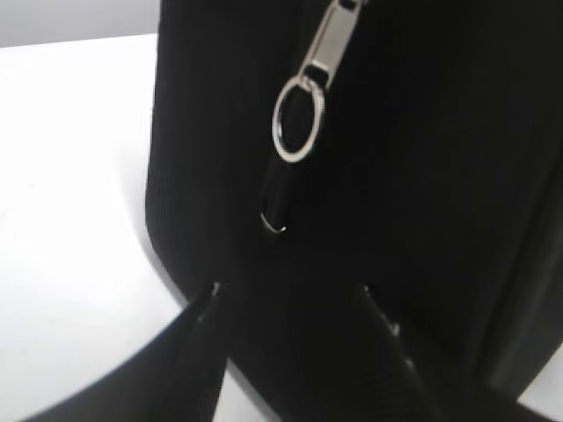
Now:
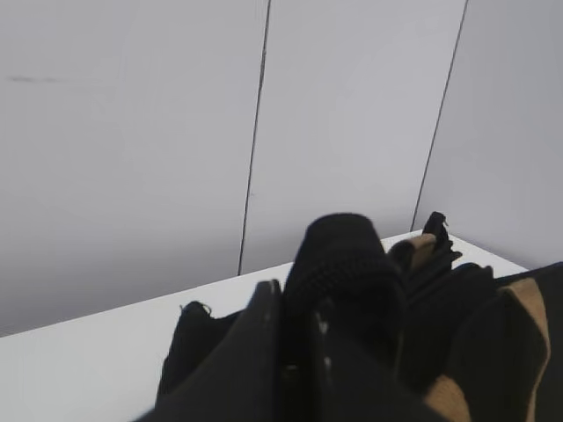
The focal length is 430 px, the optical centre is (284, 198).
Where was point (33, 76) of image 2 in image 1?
out of view
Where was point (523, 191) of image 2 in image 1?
out of view
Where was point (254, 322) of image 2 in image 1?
on the gripper
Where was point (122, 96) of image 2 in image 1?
out of view
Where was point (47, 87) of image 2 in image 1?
out of view
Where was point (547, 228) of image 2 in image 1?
out of view
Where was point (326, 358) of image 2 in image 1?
on the gripper
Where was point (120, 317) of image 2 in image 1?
[126, 41]
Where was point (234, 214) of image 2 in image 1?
out of view
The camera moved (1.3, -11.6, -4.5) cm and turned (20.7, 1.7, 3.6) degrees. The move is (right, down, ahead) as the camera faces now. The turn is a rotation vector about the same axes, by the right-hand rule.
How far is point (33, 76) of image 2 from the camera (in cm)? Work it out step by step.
Match in image 1: out of view, so can't triangulate
Depth ≈ 43.2 cm
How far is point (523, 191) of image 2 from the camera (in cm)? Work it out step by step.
Match in image 1: out of view, so can't triangulate
Depth ≈ 72.4 cm
